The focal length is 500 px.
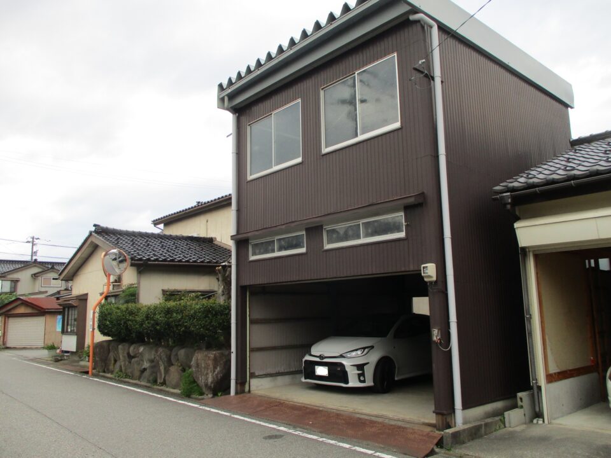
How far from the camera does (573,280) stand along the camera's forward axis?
27.2ft

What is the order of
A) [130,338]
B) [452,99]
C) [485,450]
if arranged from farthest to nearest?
[130,338] → [452,99] → [485,450]

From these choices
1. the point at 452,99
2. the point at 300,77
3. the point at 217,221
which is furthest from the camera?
the point at 217,221

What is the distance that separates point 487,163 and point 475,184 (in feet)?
1.95

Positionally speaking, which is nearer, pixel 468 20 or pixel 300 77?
pixel 468 20

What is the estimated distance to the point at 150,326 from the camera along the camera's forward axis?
12422 mm

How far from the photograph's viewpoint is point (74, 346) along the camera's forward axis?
18.9m

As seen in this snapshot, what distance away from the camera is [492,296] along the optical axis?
763 cm

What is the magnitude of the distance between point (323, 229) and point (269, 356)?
352cm

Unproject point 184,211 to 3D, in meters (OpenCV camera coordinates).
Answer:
(-5.13, -0.74, 21.31)

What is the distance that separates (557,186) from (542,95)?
413cm

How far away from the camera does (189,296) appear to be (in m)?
14.1

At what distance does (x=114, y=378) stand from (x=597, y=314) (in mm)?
11598

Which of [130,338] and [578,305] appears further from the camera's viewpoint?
[130,338]

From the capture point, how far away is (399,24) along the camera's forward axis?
25.7 ft

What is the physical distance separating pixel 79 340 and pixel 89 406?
10.3m

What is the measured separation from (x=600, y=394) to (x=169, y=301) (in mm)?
10237

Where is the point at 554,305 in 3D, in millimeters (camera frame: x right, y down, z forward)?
(3843, 1173, 7730)

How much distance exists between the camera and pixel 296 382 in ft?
36.3

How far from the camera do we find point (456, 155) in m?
7.58

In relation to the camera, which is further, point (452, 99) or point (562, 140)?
point (562, 140)

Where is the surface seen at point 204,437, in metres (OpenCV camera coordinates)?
(-1.40, 2.89, 6.96)

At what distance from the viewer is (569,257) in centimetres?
833
